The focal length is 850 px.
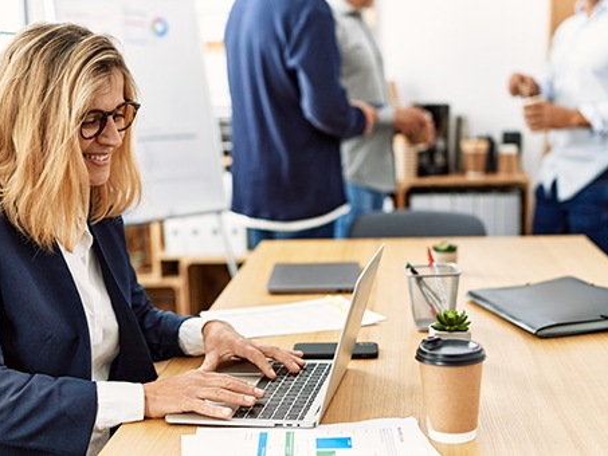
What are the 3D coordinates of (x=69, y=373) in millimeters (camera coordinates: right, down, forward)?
(-388, 240, 1401)

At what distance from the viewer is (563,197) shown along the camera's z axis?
3215mm

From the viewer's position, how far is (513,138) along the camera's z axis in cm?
440

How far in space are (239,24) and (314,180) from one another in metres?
0.57

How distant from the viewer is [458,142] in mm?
4446

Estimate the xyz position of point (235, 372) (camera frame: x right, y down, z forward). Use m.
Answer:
(-0.12, 0.25, 1.47)

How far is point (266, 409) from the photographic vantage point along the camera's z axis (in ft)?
4.14

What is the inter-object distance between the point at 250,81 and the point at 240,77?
47 millimetres

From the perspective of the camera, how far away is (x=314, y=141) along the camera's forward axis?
2852 millimetres

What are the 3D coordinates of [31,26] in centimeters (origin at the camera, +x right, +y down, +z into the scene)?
(-45, -33, 139)

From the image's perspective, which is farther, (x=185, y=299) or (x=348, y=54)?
(x=185, y=299)

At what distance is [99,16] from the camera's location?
9.69 ft

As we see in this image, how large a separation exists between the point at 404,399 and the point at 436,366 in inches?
8.7

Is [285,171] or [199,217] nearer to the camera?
[285,171]

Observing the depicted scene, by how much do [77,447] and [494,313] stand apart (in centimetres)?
95

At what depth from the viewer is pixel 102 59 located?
4.53 feet

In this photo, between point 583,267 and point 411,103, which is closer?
point 583,267

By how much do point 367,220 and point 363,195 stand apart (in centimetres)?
40

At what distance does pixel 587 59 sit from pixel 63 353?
242 centimetres

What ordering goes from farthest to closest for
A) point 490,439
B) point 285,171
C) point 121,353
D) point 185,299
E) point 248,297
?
point 185,299
point 285,171
point 248,297
point 121,353
point 490,439

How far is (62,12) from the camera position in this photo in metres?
2.84

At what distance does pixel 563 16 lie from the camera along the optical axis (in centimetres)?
438

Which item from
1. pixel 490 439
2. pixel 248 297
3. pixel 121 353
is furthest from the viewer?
pixel 248 297
